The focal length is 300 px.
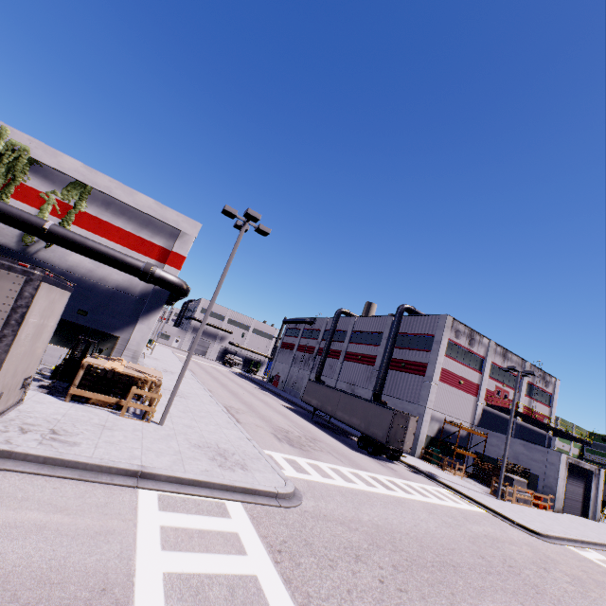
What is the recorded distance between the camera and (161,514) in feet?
23.1

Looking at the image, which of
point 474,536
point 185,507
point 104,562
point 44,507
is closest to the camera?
point 104,562

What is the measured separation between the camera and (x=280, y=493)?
32.7 feet

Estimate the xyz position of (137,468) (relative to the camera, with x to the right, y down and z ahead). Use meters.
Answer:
(-4.46, 4.46, 8.19)

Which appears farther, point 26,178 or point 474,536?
point 26,178

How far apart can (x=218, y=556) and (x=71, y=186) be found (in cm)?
1981

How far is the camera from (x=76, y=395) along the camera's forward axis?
1177 cm

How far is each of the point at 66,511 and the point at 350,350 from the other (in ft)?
133

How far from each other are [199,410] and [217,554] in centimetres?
1199

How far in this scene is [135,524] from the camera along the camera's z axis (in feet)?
21.0

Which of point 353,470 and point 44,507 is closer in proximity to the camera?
point 44,507

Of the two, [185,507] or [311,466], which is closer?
[185,507]

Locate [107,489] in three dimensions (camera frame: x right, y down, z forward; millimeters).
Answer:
(-4709, 4481, 7297)

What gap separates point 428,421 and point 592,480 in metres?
16.2

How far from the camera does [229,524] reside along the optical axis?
7625 mm

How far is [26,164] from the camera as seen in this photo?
16297mm

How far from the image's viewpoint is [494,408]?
117 ft

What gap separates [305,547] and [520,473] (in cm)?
3092

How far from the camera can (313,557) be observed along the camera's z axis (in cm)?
746

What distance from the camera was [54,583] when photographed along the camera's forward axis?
449 centimetres

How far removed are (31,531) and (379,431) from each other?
893 inches

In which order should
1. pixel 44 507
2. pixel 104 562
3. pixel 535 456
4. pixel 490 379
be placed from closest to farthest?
pixel 104 562 → pixel 44 507 → pixel 535 456 → pixel 490 379

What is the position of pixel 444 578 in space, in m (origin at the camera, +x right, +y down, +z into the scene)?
(4.06, 7.89, 8.69)
